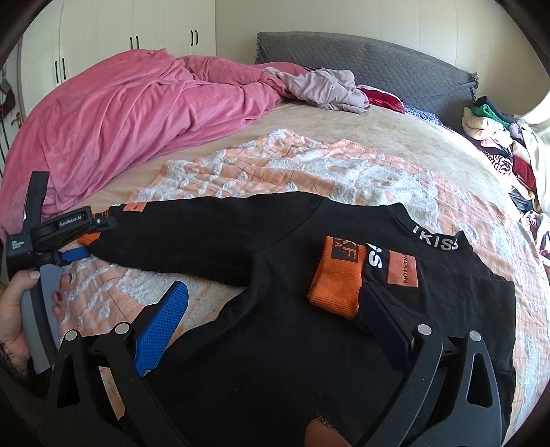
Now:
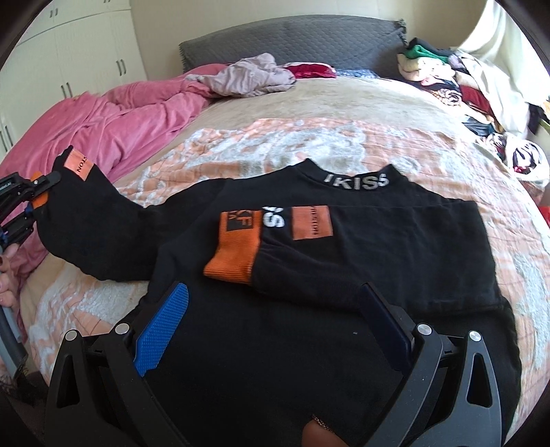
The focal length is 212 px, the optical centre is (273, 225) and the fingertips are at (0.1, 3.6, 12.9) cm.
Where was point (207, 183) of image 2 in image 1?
[303, 195]
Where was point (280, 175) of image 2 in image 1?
[375, 212]
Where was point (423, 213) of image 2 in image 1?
[477, 282]
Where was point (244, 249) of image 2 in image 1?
[349, 283]
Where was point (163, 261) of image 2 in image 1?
[260, 271]
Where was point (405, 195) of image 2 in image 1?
[467, 262]
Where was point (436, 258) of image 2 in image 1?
[479, 323]
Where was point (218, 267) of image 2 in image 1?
[325, 296]
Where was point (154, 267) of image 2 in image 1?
[252, 275]
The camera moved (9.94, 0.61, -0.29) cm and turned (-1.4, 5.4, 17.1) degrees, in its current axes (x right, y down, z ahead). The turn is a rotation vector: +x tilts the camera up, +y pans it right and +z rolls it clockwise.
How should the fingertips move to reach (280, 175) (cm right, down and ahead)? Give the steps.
Same point in image 1: (375, 212)
Lens distortion: too large to triangulate
Depth ≈ 29.9 cm
Right of the camera = (x − centre x) × depth / focal length = (280 − 273) × 29.9 / 212 = 1.0 cm
Down from the camera = (y − centre y) × depth / focal length = (175 − 225) × 29.9 / 212 = -7.1 cm
Offset = (right, down, depth) − fingertips = (1.0, -7.1, 29.9) − (0.1, 3.6, 12.9) = (0.9, -10.7, 17.0) cm
Between the fingers? no
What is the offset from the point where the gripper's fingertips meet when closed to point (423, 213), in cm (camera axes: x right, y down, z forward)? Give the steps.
Same point in image 1: (477, 282)
Lens distortion: too large to triangulate
Depth ≈ 21.7 cm
Right of the camera ≈ 18.9 cm
Down from the camera ≈ -1.5 cm
Offset = (right, down, depth) − fingertips = (18.9, -1.5, 21.7) − (0.1, 3.6, 12.9) = (18.8, -5.1, 8.8) cm
Between the fingers? no
